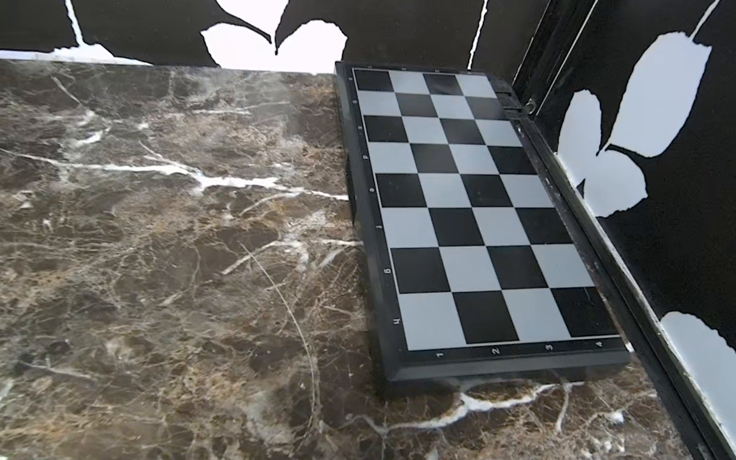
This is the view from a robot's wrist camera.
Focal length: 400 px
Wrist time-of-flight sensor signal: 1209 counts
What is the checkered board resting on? The checkered board is on a brown marble-patterned surface with white veins.
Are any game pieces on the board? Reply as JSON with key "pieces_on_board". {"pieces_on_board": false}
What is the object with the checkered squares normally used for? It is normally used for playing board games such as chess or checkers.
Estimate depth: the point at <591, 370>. approx. 248 millimetres
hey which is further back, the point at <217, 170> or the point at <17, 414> the point at <217, 170>
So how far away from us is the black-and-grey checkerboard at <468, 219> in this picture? approx. 275 millimetres
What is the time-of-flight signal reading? The time-of-flight signal reads 1209 counts.
